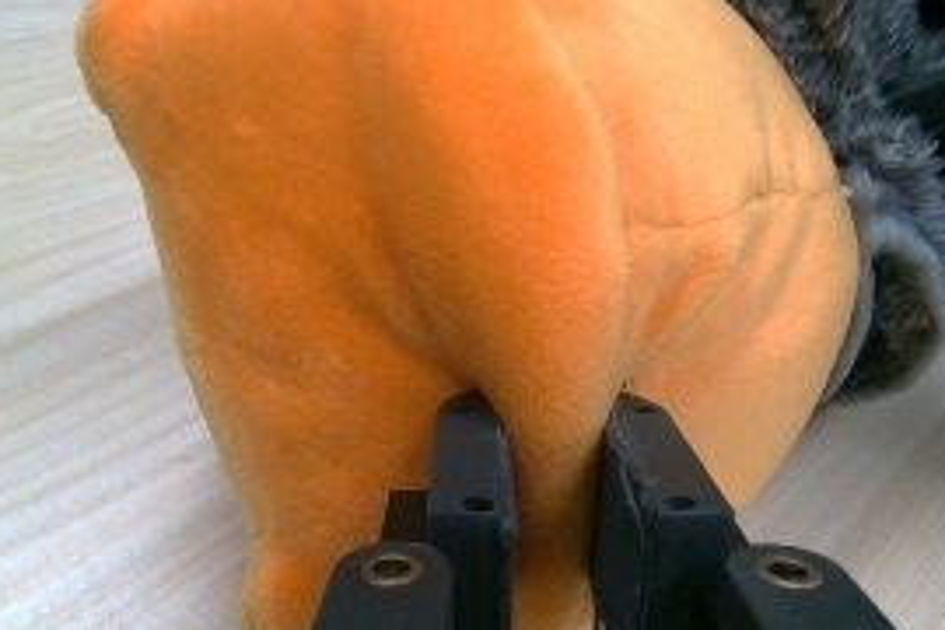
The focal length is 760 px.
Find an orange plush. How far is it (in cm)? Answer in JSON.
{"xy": [491, 194], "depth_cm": 8.0}
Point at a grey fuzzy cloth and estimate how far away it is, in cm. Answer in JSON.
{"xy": [939, 225], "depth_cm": 15.6}
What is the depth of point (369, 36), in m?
0.08
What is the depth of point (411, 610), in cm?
6.6
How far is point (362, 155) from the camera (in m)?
0.09
